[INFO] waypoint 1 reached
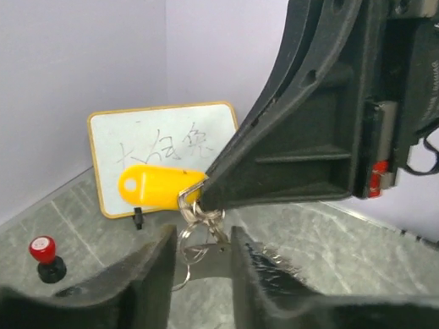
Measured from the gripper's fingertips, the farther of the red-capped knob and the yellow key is the red-capped knob.
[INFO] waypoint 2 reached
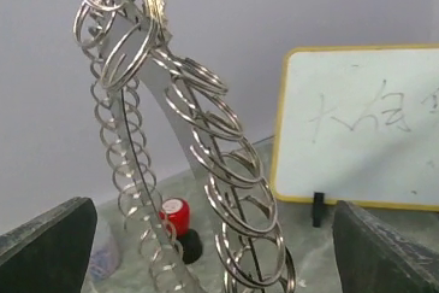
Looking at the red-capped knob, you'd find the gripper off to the right in this shot.
